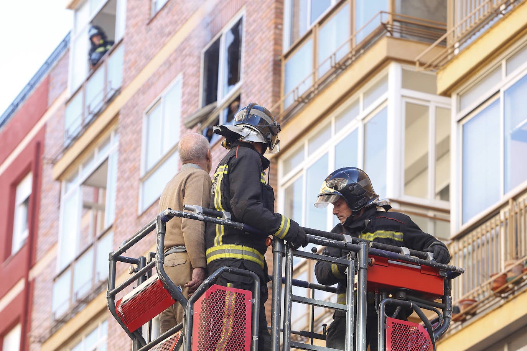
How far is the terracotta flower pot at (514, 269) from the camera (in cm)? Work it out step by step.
Edges: (504, 267), (523, 267)
Real span ≈ 21.4 cm
Apparent span = 523 − 504 = 19 px
Focal length ≈ 1930 px
Distance from the camera = focal length × real span / apparent span = 1930 × 21.4 / 19 = 2173.8 cm
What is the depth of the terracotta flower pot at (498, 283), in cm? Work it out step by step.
Edges: (496, 273), (496, 290)
Real span ≈ 20.0 cm
Apparent span = 290 − 273 = 17 px
Distance from the camera = focal length × real span / apparent span = 1930 × 20.0 / 17 = 2270.6 cm
